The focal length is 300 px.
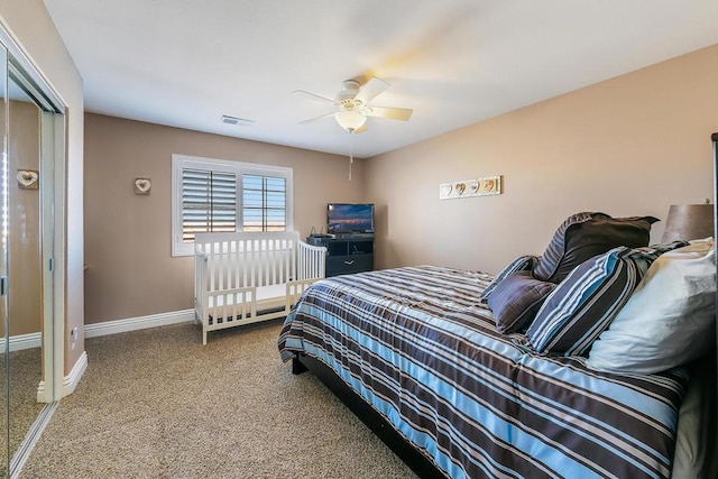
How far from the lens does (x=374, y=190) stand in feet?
17.1

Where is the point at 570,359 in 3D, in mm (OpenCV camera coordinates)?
(722, 410, 1032)

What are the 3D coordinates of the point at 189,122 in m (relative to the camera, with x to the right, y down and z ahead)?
(-1.99, -1.37, 3.54)

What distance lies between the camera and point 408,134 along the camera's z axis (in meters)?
3.98

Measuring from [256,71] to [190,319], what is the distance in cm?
307

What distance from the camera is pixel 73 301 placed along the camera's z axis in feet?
7.47

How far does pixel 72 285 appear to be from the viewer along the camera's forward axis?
225cm

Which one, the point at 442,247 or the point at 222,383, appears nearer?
the point at 222,383

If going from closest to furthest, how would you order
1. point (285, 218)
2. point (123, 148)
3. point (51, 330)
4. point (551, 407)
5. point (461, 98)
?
point (551, 407) < point (51, 330) < point (461, 98) < point (123, 148) < point (285, 218)

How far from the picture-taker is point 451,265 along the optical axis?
395 centimetres

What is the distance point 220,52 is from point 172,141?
2.02 m

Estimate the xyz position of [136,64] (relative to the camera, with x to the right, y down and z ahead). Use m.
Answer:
(-1.70, -1.33, 2.30)

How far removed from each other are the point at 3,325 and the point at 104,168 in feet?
7.53

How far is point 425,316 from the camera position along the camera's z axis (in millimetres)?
1523

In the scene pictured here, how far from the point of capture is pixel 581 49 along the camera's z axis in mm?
2109

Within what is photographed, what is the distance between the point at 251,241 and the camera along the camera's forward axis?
3.91m

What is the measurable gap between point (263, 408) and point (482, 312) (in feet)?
5.08

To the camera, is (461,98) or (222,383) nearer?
(222,383)

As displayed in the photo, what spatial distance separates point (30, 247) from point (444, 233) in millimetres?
3850

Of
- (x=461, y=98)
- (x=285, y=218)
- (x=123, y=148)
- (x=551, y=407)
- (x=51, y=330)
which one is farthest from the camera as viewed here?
(x=285, y=218)

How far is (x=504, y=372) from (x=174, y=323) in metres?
3.89

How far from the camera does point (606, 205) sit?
2596 millimetres

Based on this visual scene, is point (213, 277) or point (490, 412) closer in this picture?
point (490, 412)
